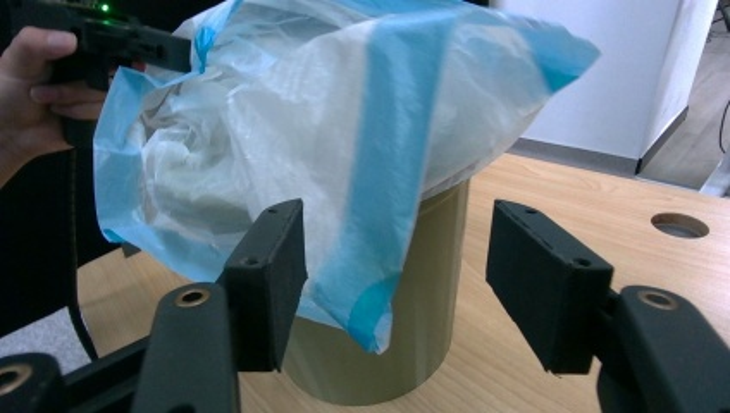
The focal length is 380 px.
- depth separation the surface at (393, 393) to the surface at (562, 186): 224 mm
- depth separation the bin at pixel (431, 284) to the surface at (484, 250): 175 mm
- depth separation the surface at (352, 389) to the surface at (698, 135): 1537 mm
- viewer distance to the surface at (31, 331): 1318 mm
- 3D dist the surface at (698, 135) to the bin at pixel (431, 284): 2266 mm
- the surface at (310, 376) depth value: 277 mm
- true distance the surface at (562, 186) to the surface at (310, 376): 414 mm
